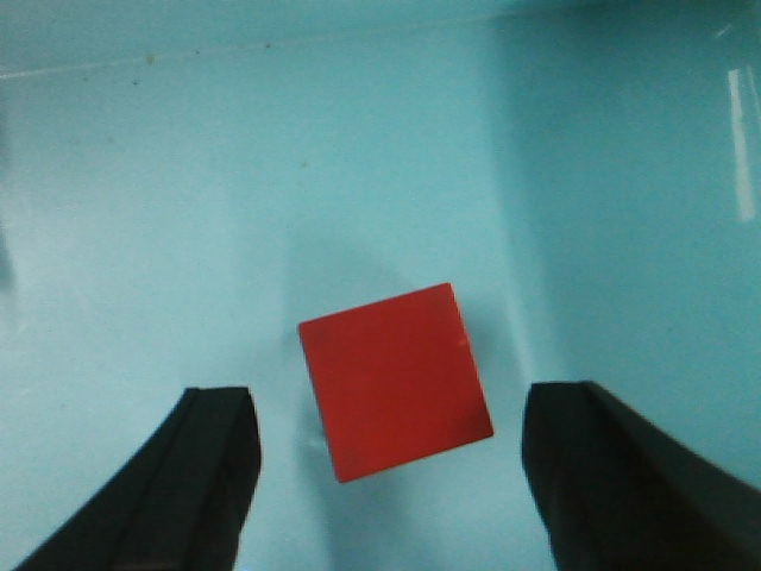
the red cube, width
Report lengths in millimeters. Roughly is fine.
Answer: Approx. 36 millimetres.
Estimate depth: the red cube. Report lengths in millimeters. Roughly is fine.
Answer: Approx. 131 millimetres.
